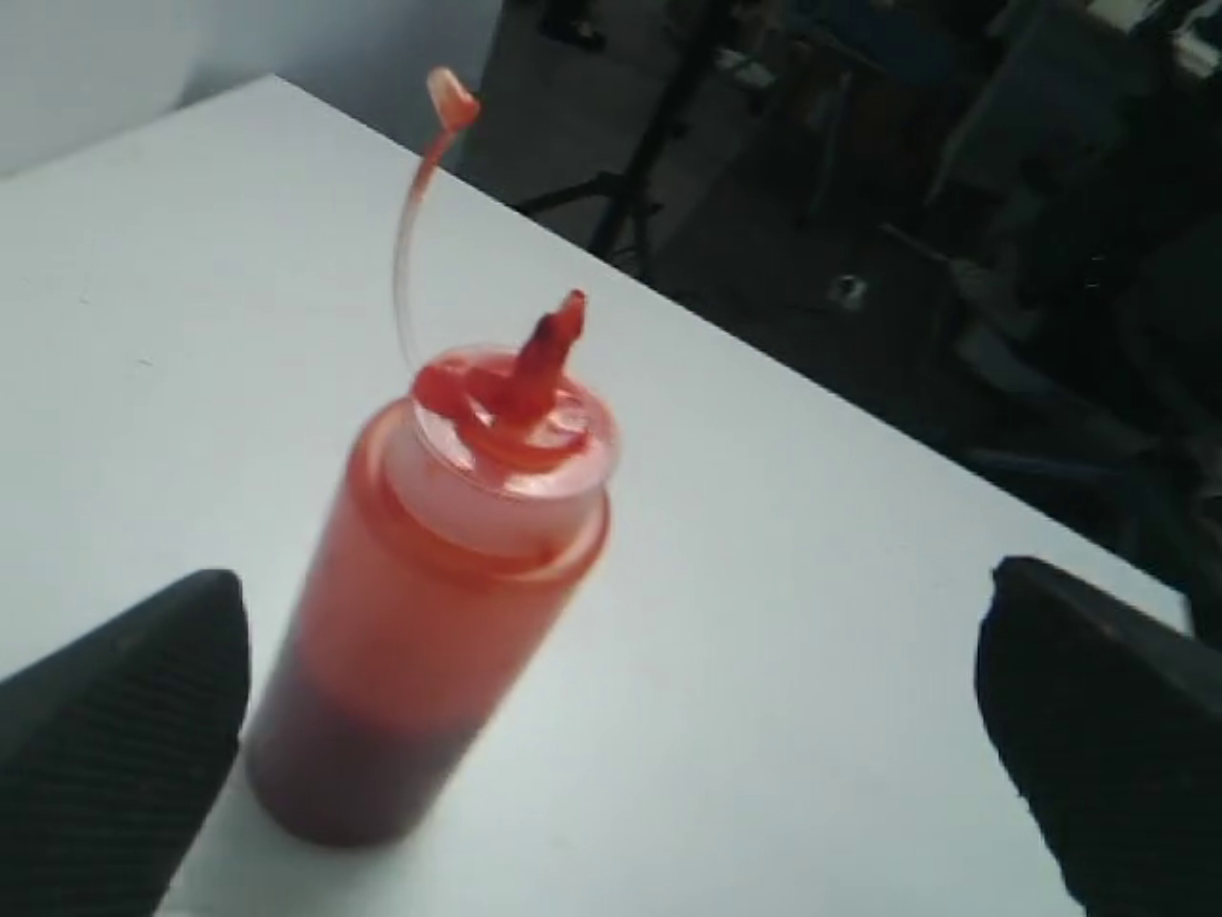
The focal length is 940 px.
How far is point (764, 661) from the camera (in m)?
0.428
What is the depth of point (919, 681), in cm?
45.8
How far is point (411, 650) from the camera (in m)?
0.229
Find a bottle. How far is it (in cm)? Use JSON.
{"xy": [464, 533], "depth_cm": 21.1}
